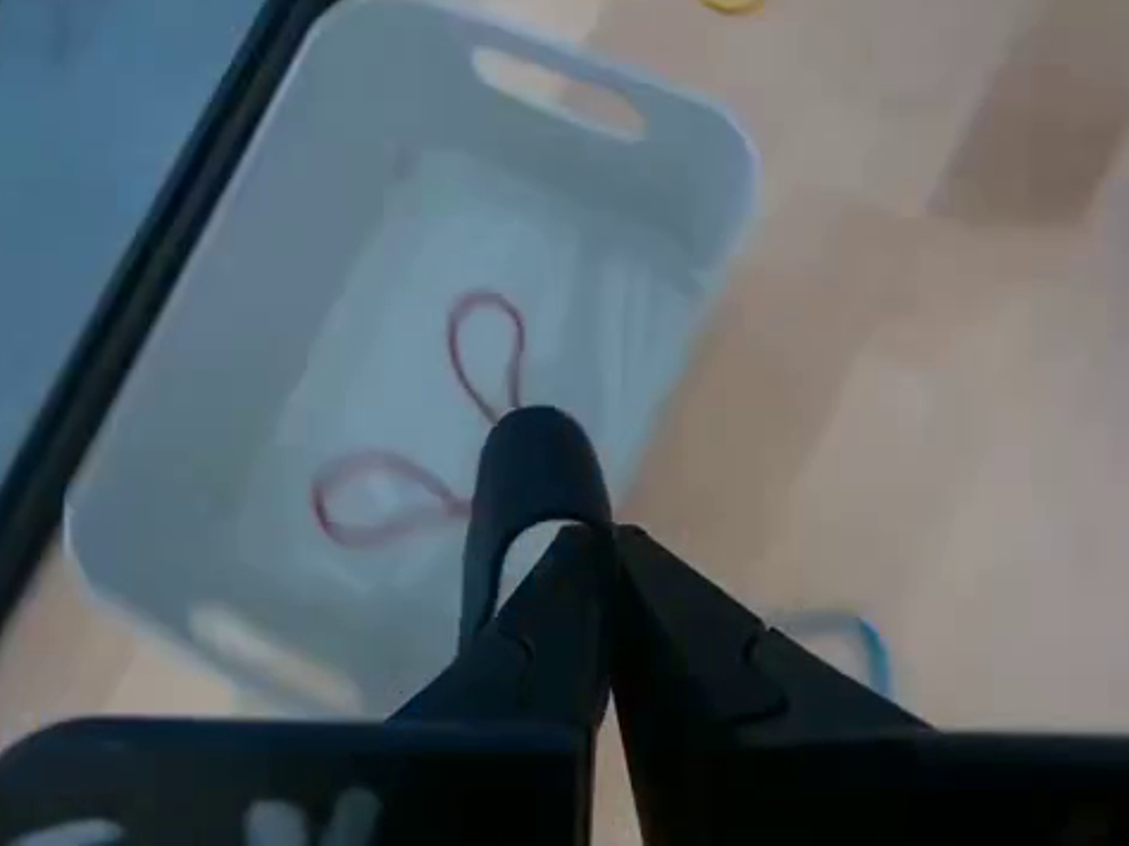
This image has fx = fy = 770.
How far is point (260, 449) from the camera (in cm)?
28.9
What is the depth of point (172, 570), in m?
0.238
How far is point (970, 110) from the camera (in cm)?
26.9
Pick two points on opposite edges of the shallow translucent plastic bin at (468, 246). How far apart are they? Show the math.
Real size ~ 19.6 cm
Edge pixels: (246, 687), (574, 51)
Apparent size = sqrt((574 - 246)**2 + (687 - 51)**2) = 716 px
